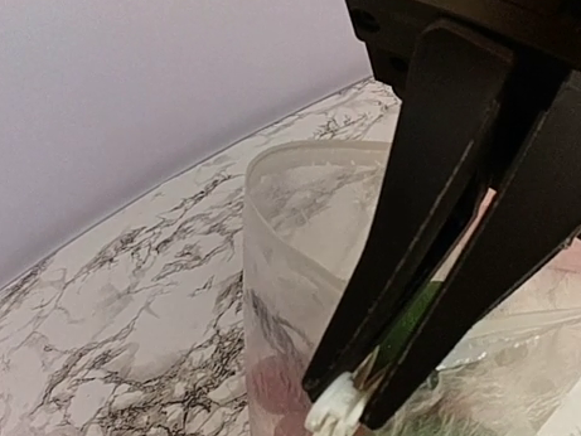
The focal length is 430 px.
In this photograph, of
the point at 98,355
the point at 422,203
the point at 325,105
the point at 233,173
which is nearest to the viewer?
the point at 422,203

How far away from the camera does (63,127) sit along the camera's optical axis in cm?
49.7

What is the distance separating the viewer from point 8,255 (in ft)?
1.647

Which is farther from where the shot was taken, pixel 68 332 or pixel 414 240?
pixel 68 332

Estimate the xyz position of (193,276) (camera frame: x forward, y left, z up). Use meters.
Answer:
(0.467, 0.109, -0.065)

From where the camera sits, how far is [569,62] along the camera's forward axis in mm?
62

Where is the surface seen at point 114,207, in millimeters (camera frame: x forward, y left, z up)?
(594, 261, 17)

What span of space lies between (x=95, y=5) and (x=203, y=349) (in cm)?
42.7

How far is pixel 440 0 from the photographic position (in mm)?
76

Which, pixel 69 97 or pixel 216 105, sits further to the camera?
pixel 216 105

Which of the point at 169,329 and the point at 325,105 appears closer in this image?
the point at 169,329

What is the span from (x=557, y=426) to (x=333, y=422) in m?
0.322

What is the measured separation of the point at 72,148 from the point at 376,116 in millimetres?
475

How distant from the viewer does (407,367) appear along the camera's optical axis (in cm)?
7.5

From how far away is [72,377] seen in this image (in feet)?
1.247

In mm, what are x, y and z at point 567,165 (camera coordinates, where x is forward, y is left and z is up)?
(60, -46, 9)

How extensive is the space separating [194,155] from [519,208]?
0.630 metres

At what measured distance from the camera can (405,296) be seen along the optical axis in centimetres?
8.2

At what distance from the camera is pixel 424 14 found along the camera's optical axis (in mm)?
80

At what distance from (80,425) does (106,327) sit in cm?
11.5

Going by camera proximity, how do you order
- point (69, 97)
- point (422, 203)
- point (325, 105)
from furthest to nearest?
point (325, 105), point (69, 97), point (422, 203)

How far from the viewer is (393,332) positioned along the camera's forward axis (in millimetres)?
84

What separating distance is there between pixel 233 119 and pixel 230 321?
1.224 feet
